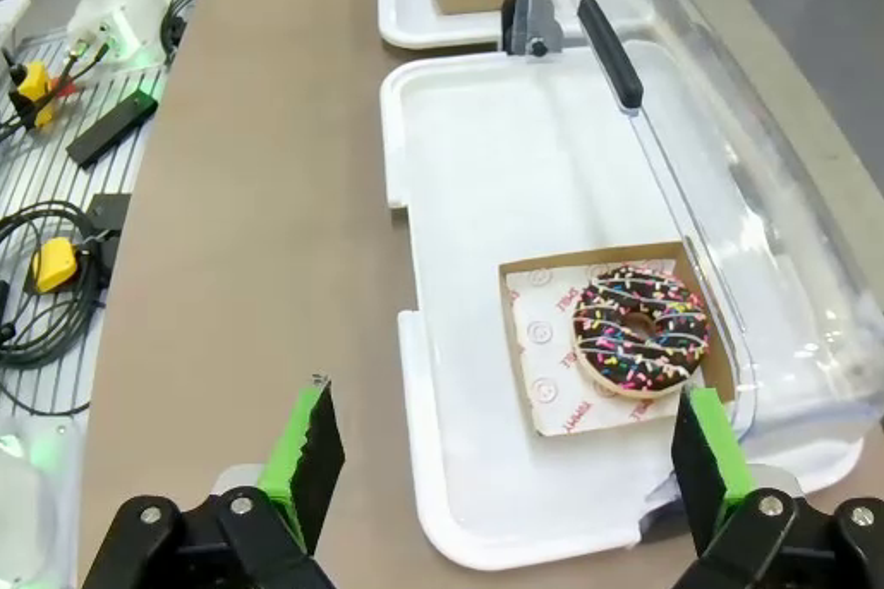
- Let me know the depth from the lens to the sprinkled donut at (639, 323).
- 40.3 cm.
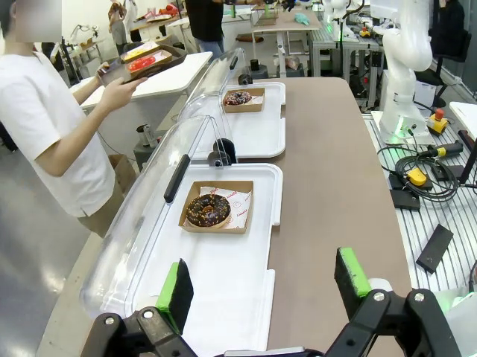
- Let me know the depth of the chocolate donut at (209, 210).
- 55.5 cm.
